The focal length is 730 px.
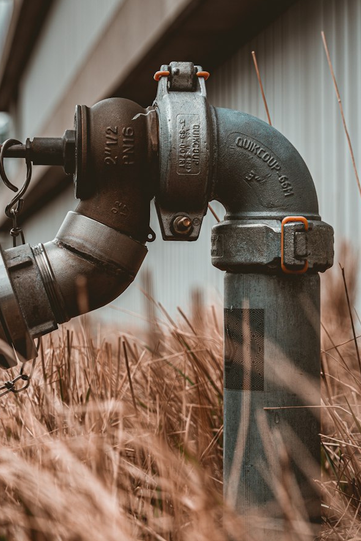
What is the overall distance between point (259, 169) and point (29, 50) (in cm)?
1654

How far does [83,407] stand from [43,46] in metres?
13.3

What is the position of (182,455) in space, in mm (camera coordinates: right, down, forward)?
(2, 439, 1802)

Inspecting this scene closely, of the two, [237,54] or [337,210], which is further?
[237,54]

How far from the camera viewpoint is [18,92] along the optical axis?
21.3 metres

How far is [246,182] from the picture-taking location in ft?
4.70

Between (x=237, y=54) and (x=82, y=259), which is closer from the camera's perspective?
(x=82, y=259)

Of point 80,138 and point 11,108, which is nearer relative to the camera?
point 80,138

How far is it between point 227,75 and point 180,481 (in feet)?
13.8

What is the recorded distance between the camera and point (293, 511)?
1.40 meters

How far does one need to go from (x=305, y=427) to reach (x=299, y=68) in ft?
9.60

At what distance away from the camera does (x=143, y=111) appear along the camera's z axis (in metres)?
1.46

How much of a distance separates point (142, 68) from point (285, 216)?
4720 mm

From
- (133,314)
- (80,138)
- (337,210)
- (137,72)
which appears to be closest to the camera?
(80,138)

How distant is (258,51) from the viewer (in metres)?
4.49

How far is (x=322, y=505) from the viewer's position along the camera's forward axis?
1.64m

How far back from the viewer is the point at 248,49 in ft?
15.3

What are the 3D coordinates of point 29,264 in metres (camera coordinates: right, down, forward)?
(-0.29, -0.01, 1.42)

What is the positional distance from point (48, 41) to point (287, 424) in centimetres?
1291

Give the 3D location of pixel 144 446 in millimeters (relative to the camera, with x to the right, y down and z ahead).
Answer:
(-72, 339, 1456)

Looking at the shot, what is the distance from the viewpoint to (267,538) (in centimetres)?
142

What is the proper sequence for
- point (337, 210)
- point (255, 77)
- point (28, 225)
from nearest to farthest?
1. point (337, 210)
2. point (255, 77)
3. point (28, 225)

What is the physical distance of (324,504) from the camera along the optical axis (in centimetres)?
166
